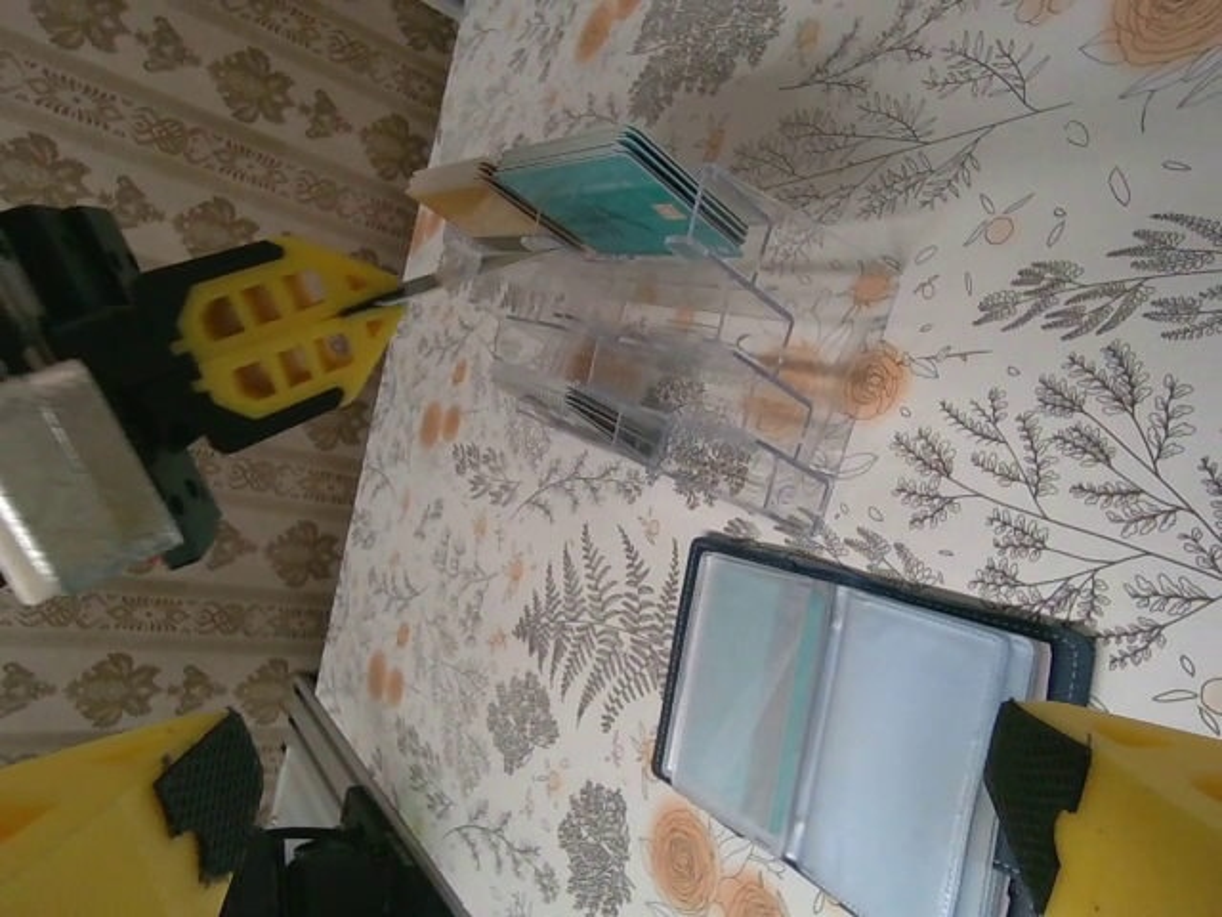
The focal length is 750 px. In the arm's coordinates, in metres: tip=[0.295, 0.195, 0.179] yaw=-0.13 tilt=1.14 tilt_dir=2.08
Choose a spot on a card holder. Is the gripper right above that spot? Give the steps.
Card holder: pixel (833, 698)
Where the gripper would land: (1137, 734)
Error right in the image: about -0.085 m
Error up in the image: about 0.015 m
Image right, in the arm's axes = (cos(yaw), sin(yaw)) = (cos(-0.13), sin(-0.13)) = (0.992, -0.130)
Image up, in the arm's axes = (-sin(yaw), cos(yaw)) = (0.130, 0.992)
Move = error right * image right + error up * image up = -0.085 * (0.992, -0.130) + 0.015 * (0.130, 0.992) = (-0.082, 0.026) m
Target = tip + move = (0.295, 0.195) + (-0.082, 0.026) = (0.213, 0.221) m
Length of the move = sqrt((-0.082)^2 + 0.026^2) = 0.086 m
Lined up (within 0.02 m)? 0.086 >= 0.02, so no
